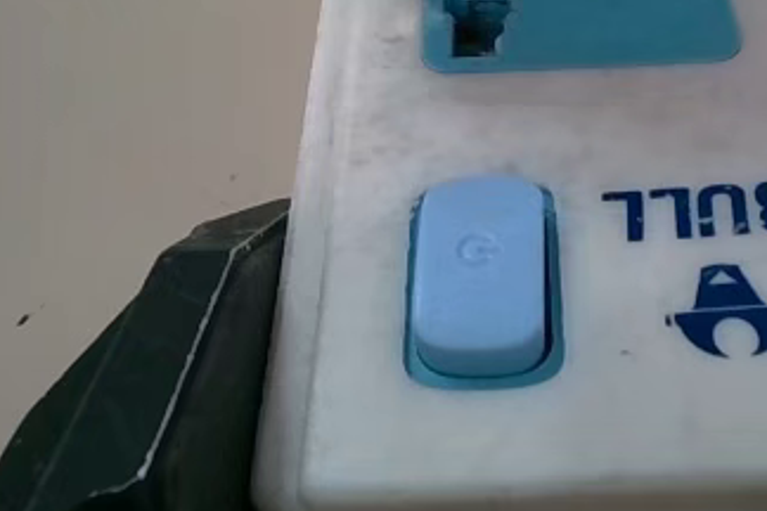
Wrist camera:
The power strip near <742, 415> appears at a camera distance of 6.8 centimeters.
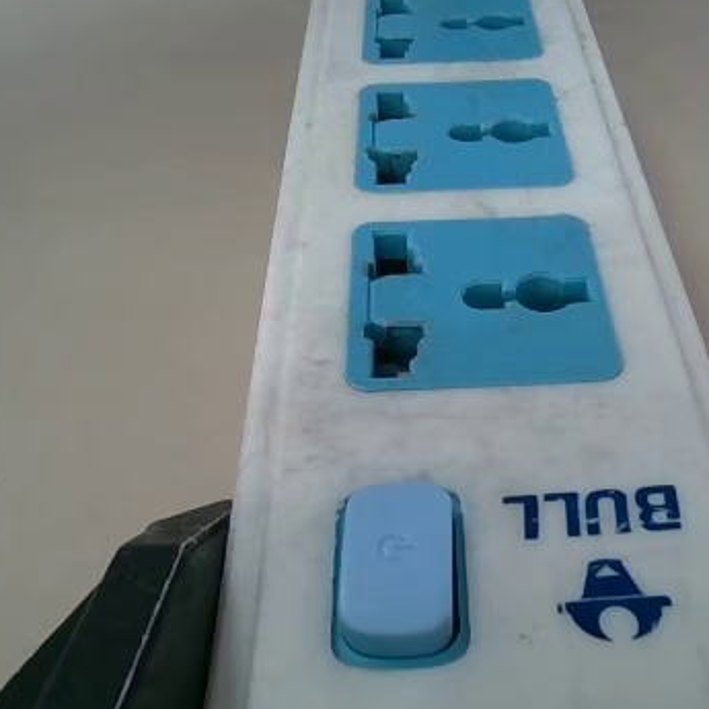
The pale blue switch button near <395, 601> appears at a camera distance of 7.3 centimeters.
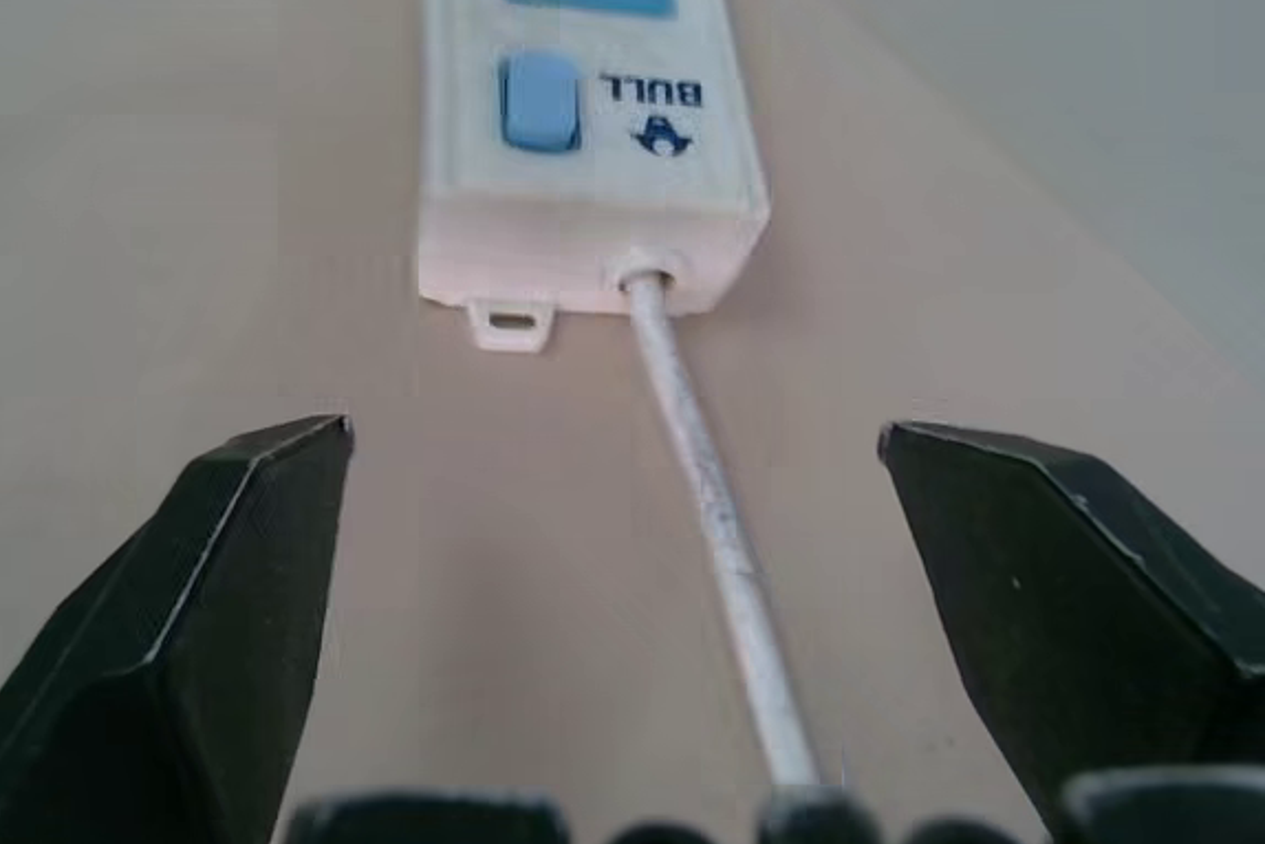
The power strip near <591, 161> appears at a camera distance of 15.1 centimeters.
